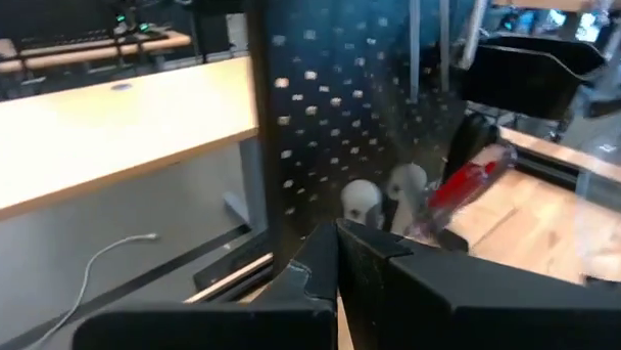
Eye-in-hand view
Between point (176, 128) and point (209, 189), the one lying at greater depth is point (209, 189).
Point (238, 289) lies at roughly 41.3 cm from the camera.
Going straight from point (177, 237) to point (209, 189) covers 45.6 cm.
